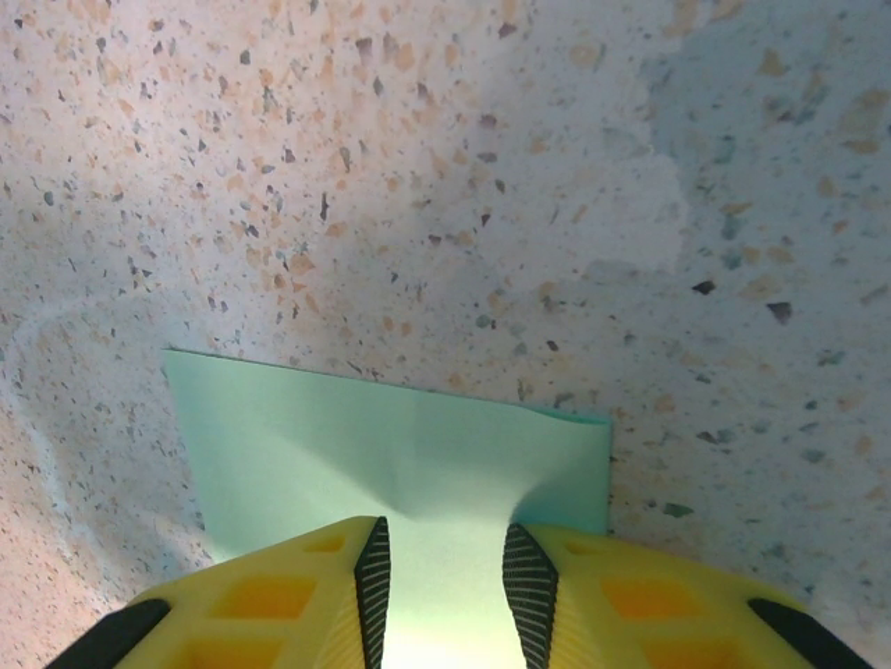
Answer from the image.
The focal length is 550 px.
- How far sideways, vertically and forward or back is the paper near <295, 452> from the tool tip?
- 1.3 in to the left, 0.2 in up, 0.8 in forward
